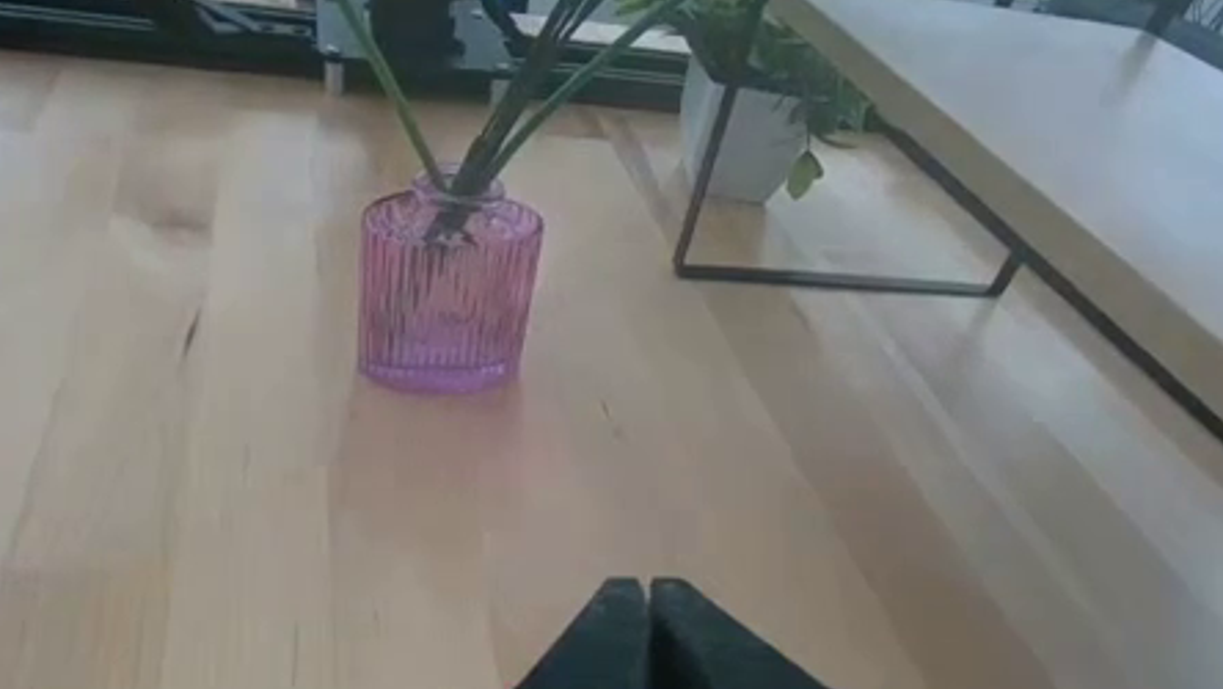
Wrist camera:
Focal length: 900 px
1. Planning a pinch grasp: is the purple vase narrower than the 80 mm finger gap? Reply YES or NO.
YES
2. Along the viewing direction, how far away is the purple vase?
Approximately 309 mm
